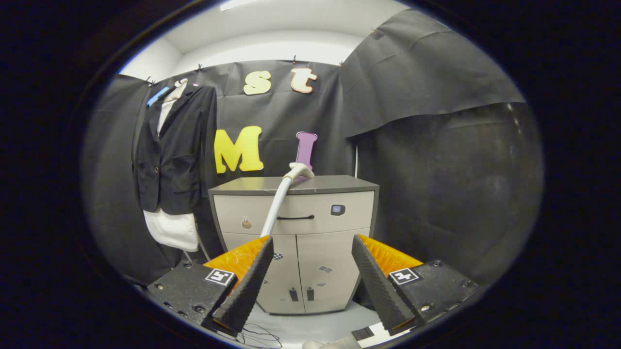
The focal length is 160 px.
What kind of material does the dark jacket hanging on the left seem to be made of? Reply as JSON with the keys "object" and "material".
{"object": "jacket", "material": "fabric"}

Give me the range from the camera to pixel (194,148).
I'd say 18.3 inches.

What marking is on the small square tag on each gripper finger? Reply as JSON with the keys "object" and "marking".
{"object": "square tag on each gripper finger", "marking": "black and white blocky pattern"}

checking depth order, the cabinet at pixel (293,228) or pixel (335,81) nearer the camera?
The closer one is the cabinet at pixel (293,228).

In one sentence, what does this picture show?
A fisheye view past two gripper fingers shows a small cabinet with a white stick-like object in front of it, a dark jacket hanging to the left, and colourful letters against black sheeting.

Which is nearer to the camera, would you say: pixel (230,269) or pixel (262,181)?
Going with pixel (230,269).

